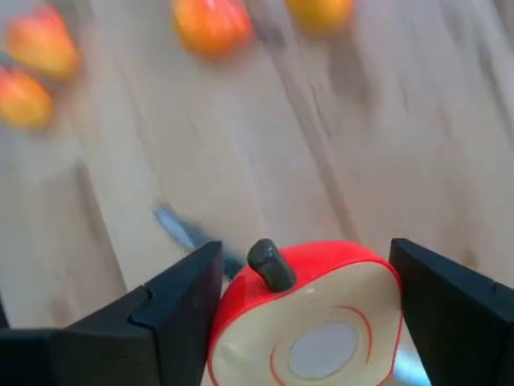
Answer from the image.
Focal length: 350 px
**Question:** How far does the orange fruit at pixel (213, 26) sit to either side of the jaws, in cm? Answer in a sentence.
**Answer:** I'd say 4.0 cm left.

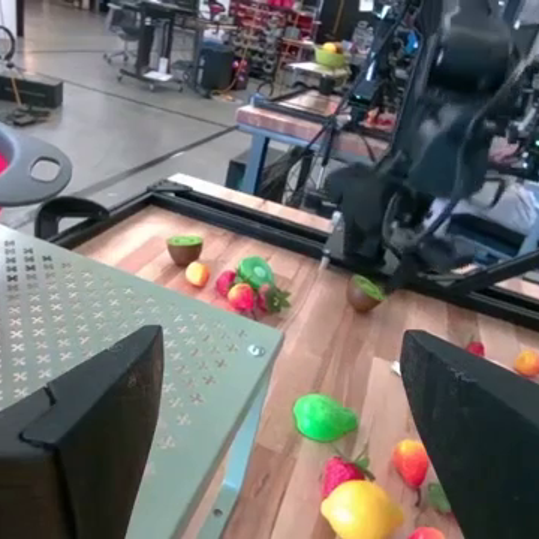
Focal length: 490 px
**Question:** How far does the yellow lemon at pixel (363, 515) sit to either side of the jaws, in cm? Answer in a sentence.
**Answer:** I'd say 7.6 cm right.

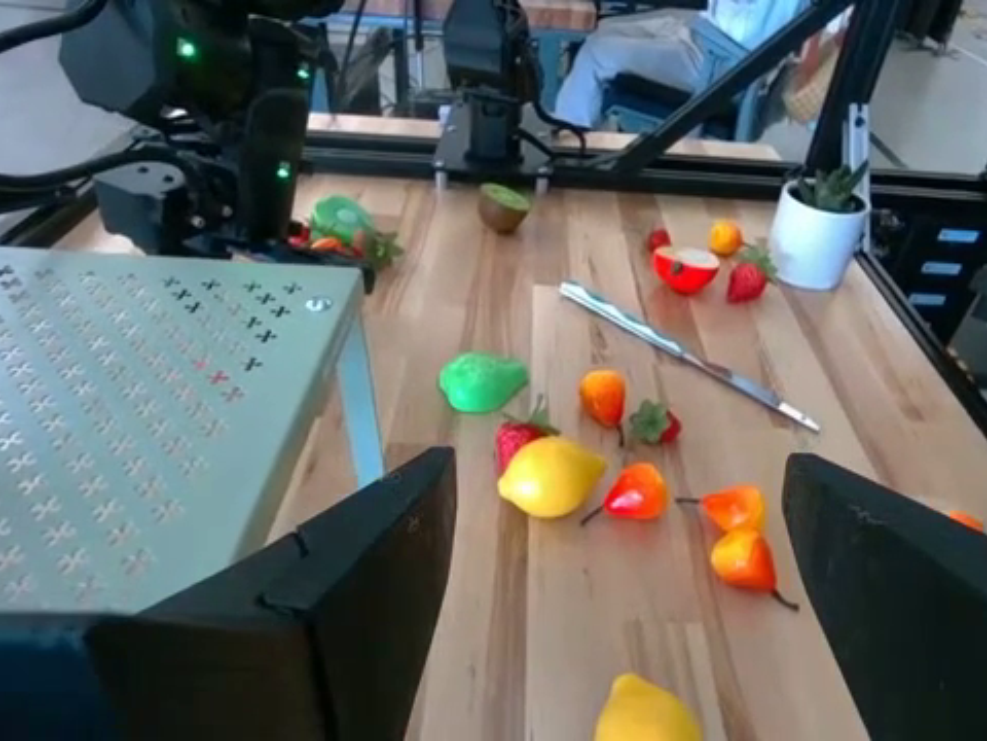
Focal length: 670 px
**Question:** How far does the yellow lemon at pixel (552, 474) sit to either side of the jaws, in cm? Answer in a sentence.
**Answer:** I'd say 1.5 cm left.

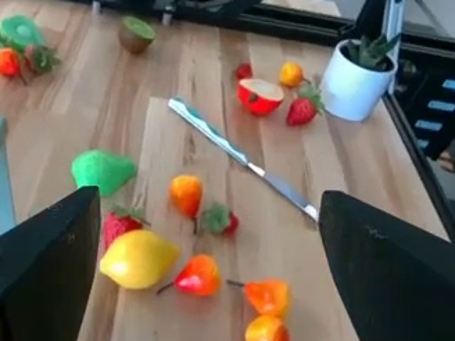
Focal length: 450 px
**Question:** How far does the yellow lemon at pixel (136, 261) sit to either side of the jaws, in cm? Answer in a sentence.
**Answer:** I'd say 3.5 cm left.

